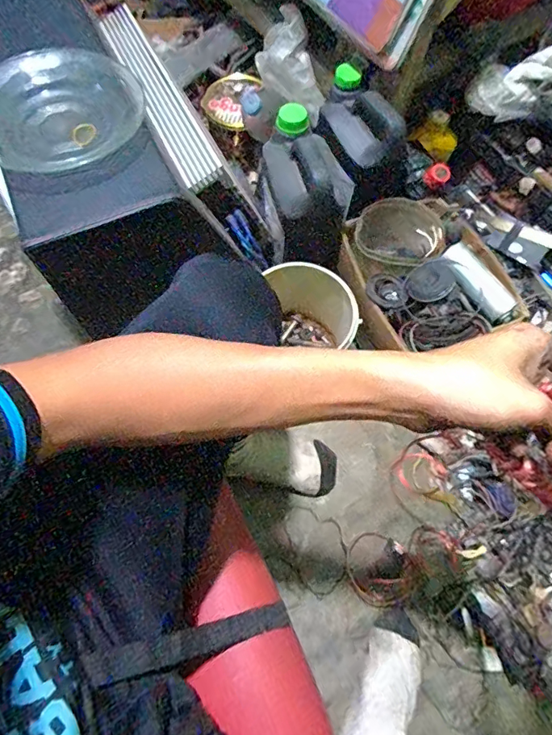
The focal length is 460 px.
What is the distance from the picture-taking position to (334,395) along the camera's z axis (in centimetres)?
29.5

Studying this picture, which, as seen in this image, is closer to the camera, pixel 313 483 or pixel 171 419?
pixel 171 419

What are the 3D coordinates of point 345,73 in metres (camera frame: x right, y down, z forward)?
(0.115, -0.492, 0.703)

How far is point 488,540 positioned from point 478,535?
0.59 inches

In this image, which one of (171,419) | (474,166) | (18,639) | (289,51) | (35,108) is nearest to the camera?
(171,419)

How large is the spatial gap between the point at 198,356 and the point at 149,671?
30.9 cm

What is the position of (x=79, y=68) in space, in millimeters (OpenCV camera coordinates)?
(-259, -396, 551)

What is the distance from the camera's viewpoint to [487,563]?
2.462 ft

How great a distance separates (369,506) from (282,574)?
6.80 inches

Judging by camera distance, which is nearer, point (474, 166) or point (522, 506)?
point (522, 506)

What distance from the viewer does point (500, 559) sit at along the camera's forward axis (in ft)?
2.464

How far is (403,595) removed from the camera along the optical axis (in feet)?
2.411

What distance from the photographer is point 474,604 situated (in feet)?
2.431

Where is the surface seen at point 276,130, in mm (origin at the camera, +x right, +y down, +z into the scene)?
(1, -381, 684)

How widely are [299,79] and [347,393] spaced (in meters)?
0.781

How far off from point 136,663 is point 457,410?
1.185ft

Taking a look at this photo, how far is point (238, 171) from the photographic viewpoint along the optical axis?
999mm

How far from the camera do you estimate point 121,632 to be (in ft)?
1.415

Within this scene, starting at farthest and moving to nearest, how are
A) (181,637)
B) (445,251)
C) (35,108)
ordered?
(445,251) > (35,108) > (181,637)

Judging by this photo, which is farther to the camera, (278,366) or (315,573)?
(315,573)

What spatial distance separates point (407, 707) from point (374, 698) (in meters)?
0.046

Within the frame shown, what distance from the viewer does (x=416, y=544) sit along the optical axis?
2.474 feet

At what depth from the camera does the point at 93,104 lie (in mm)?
555
